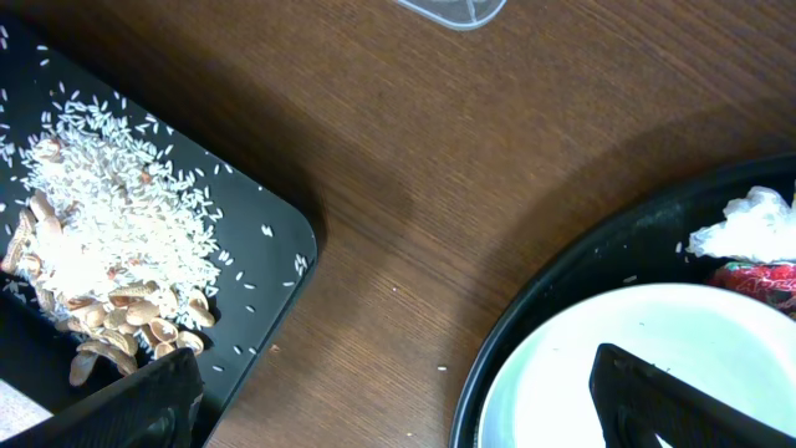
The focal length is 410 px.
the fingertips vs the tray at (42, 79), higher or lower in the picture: lower
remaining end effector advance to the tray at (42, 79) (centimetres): 18.7
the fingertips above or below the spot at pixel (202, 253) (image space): below
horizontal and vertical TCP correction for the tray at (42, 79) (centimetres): left 21.7, up 4.5
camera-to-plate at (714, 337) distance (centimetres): 21.6
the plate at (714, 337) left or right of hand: right
